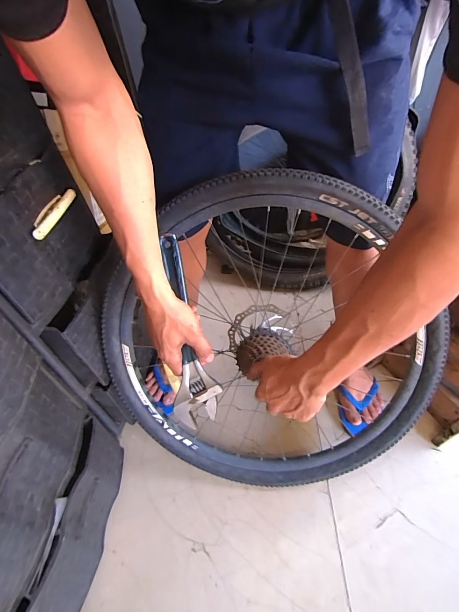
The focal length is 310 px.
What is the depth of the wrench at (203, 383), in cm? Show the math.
Edge pixels: (175, 236), (189, 428)
True span across the view ≈ 29.1 cm
Span in the image = √((189 − 175)² + (428 − 236)²) = 193 px
Distance from the camera = focal length × true span ÷ span in the image = 310 × 29.1 ÷ 193 = 46.7 cm
